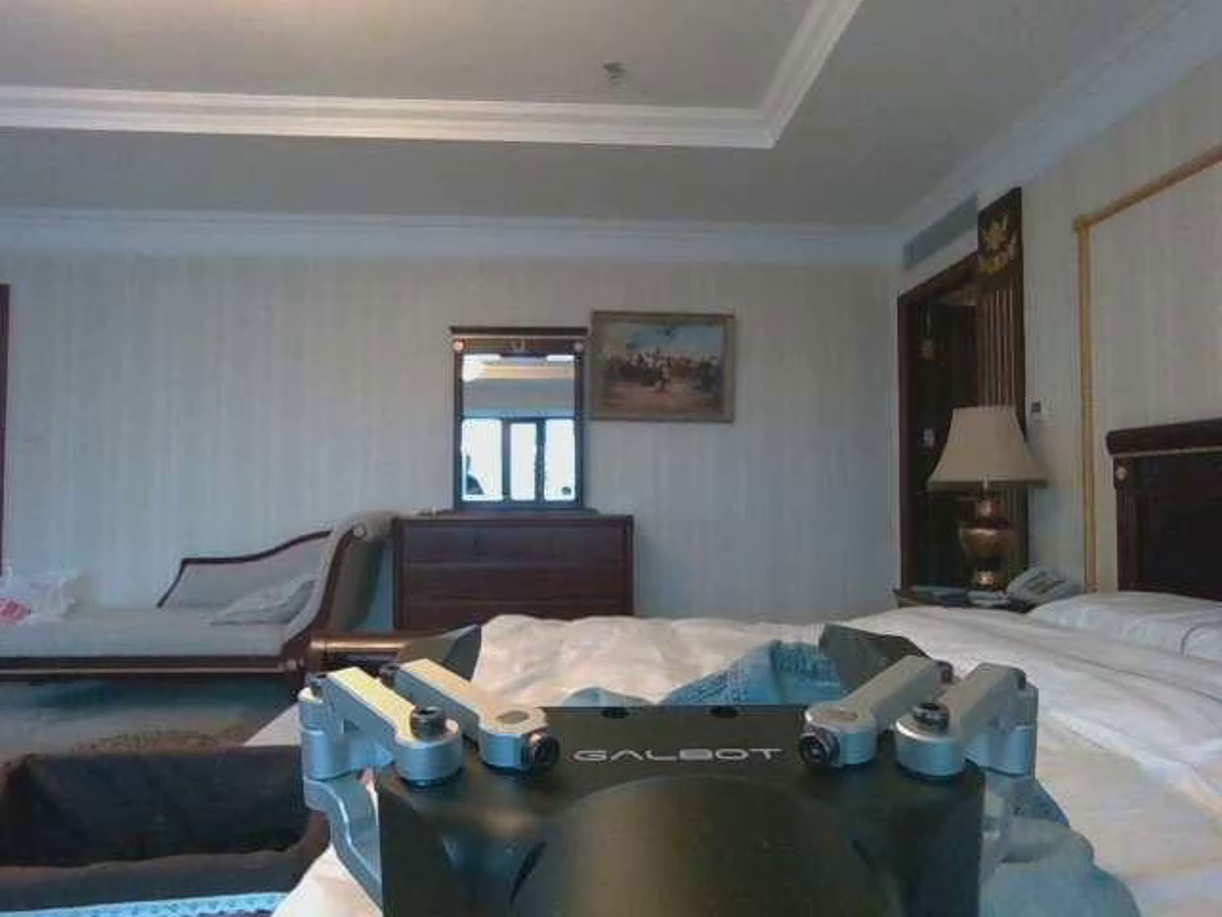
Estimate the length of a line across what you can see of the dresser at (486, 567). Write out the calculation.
Physical span: about 114.0 cm
Opposite edges: (394, 574), (631, 558)
Span in the image = sqrt((631 - 394)^2 + (574 - 558)^2) = 238 px
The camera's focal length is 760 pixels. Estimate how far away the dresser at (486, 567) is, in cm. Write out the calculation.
Distance from the camera = focal length * physical span / span in the image = 760 * 114.0 / 238 = 364.0 cm
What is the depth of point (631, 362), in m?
4.209
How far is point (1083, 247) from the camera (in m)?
2.754
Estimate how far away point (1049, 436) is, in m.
2.955
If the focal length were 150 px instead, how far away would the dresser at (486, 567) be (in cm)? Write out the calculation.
Distance from the camera = focal length * physical span / span in the image = 150 * 114.0 / 238 = 71.8 cm
